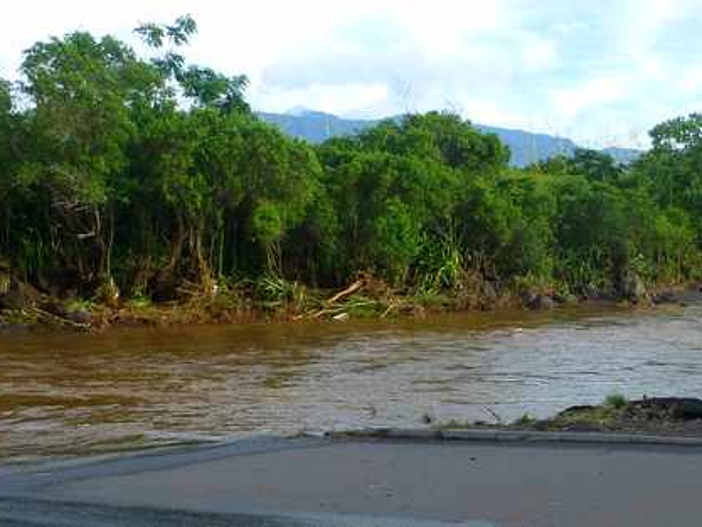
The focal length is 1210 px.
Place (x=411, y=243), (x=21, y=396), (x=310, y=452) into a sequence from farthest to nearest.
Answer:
(x=411, y=243)
(x=21, y=396)
(x=310, y=452)

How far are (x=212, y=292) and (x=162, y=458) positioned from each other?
21.2 m

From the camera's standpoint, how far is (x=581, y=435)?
35.0ft

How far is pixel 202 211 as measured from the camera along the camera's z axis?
3096 cm

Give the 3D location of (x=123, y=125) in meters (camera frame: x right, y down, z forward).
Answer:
(-5.42, -3.30, 29.19)

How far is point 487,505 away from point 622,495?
0.97 meters

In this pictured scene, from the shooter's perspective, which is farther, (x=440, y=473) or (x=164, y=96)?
(x=164, y=96)

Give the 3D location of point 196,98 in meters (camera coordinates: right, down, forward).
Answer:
(-4.56, -4.87, 35.92)

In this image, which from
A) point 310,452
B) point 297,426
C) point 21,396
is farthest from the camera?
point 21,396

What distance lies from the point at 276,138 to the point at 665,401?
61.0 ft

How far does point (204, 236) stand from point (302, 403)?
15981 millimetres

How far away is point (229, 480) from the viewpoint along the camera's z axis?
9661mm

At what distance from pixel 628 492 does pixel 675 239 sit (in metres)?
35.8

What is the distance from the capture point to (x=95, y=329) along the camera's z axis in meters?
29.2

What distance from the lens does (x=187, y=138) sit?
2955 centimetres

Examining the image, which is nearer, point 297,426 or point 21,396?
point 297,426

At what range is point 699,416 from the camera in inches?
495

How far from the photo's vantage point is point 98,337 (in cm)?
2768

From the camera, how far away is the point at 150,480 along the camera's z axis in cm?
975

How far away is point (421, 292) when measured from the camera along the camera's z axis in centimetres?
3526

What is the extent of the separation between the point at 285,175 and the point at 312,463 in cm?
2026

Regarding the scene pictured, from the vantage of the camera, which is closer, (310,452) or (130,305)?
(310,452)

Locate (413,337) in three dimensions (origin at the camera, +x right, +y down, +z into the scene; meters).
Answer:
(1.45, 1.72, 28.04)
